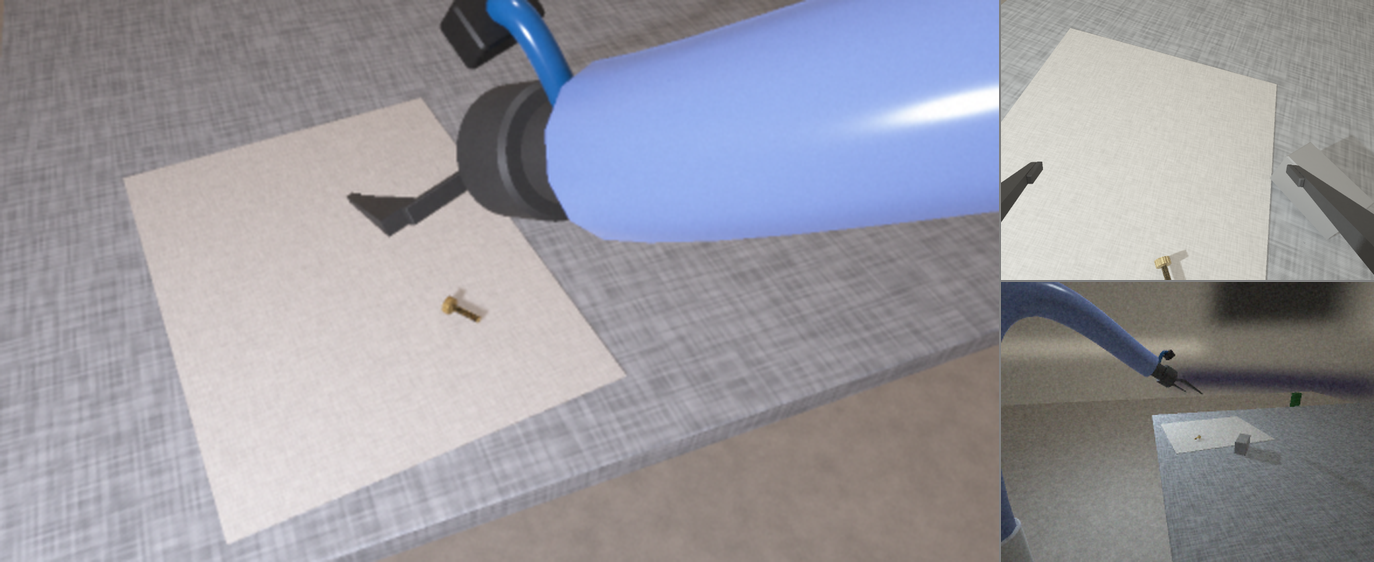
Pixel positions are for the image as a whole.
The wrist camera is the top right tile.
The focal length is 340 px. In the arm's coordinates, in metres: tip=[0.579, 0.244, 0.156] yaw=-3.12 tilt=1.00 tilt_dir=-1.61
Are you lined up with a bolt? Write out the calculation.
Bolt: pixel (1164, 266)
Where the gripper would land if lowered vertically: (1134, 278)
Gap right in the image ≈ 0.024 m
Gap up in the image ≈ 0.008 m
Image right, in the arm's axes = (cos(yaw), sin(yaw)) = (cos(-3.12), sin(-3.12)) = (-1.000, -0.022)
Image up, in the arm's axes = (-sin(yaw), cos(yaw)) = (0.022, -1.000)
Move = gap right * image right + gap up * image up = 0.024 * (-1.000, -0.022) + 0.008 * (0.022, -1.000) = (-0.024, -0.009) m
New position = tip + move = (0.579, 0.244) + (-0.024, -0.009) = (0.555, 0.235) m
Distance to move = sqrt((-0.024)^2 + (-0.009)^2) = 0.026 m
Lined up (within 0.02 m)? 0.026 >= 0.02, so no
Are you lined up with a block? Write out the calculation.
Block: pixel (1325, 173)
Where the gripper would land if lowered vertically: (1134, 278)
Gap right in the image ≈ 0.180 m
Gap up in the image ≈ 0.093 m
Image right, in the arm's axes = (cos(yaw), sin(yaw)) = (cos(-3.12), sin(-3.12)) = (-1.000, -0.022)
Image up, in the arm's axes = (-sin(yaw), cos(yaw)) = (0.022, -1.000)
Move = gap right * image right + gap up * image up = 0.180 * (-1.000, -0.022) + 0.093 * (0.022, -1.000) = (-0.178, -0.097) m
New position = tip + move = (0.579, 0.244) + (-0.178, -0.097) = (0.401, 0.147) m
Distance to move = sqrt((-0.178)^2 + (-0.097)^2) = 0.203 m
Lined up (within 0.02 m)? 0.203 >= 0.02, so no
